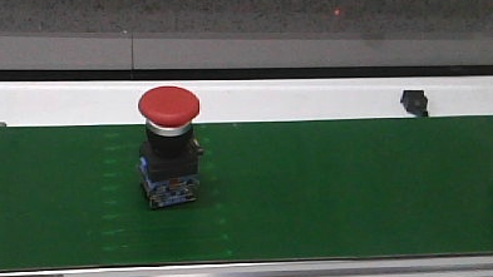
Drag the red cap at (169, 105) horizontally toward the nearest side edge of the frame. Which of its sides is at the back, left or right? right
With col = int(2 * x / width), which index would the red cap at (169, 105) get, column 0 or column 1? column 0
